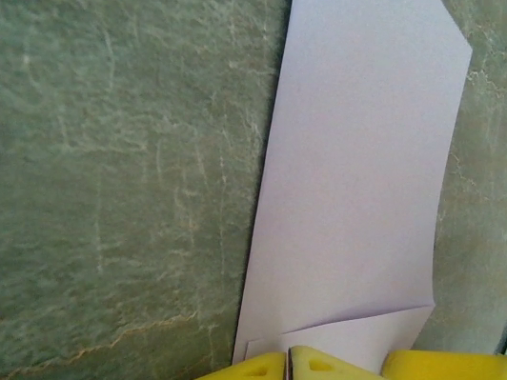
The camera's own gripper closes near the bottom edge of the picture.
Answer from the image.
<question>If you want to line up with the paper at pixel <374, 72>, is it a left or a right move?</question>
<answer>Right</answer>
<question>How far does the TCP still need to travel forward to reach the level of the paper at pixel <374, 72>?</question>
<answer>4.8 centimeters</answer>
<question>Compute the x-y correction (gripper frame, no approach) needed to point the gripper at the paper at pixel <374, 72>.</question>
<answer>Right by 2.5 centimeters; up by 6.6 centimeters</answer>
